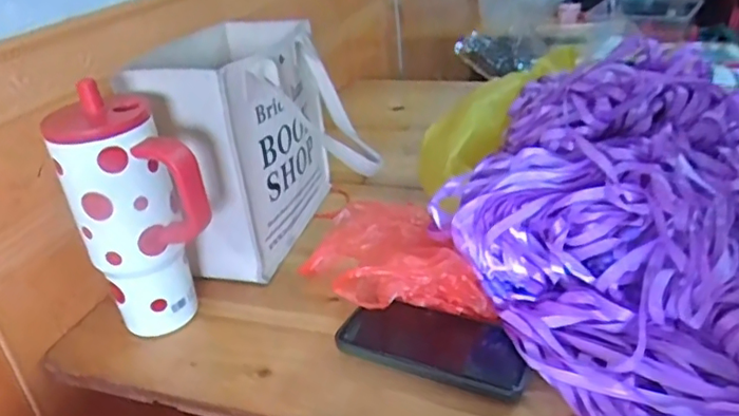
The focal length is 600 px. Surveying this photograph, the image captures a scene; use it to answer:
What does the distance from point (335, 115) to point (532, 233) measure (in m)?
0.271

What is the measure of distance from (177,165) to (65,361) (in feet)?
0.781

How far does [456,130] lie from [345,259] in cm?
22.1

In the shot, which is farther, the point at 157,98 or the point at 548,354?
the point at 157,98

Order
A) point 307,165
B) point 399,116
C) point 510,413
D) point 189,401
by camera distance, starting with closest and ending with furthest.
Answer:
1. point 510,413
2. point 189,401
3. point 307,165
4. point 399,116

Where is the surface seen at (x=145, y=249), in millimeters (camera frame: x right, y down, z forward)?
(-198, 37, 530)

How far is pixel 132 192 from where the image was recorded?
1.641ft

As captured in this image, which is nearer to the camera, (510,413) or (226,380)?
(510,413)

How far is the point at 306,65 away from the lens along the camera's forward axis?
67.1 centimetres

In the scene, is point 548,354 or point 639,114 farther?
point 639,114

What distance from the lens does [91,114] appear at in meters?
0.498

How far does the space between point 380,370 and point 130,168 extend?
0.874 feet

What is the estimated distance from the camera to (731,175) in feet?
1.796

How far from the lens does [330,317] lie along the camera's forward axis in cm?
58.3

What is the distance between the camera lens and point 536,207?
541 mm

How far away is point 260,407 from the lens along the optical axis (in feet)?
1.597

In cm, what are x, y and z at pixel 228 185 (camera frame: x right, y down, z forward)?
(-13.7, -2.2, 58.5)

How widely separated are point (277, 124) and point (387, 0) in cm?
98.2

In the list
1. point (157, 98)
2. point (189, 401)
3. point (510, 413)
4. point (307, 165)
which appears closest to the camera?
point (510, 413)

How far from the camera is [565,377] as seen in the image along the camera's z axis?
1.483 ft

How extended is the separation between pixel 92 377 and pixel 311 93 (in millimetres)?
368

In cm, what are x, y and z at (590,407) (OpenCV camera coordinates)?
(16.2, 14.6, 44.1)

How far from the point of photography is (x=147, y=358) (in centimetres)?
55.7
